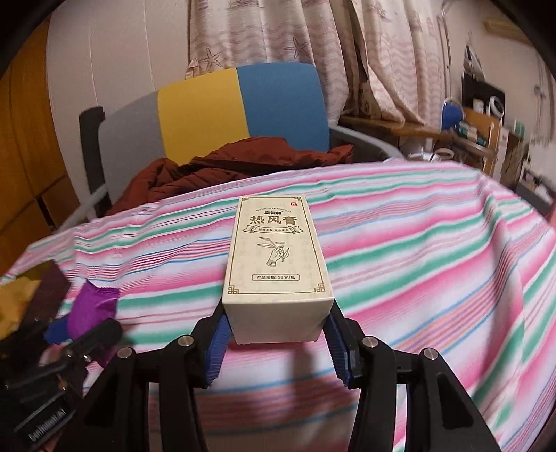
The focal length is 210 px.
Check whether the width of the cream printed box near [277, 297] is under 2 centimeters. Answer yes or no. no
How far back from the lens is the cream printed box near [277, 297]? ~0.093 meters
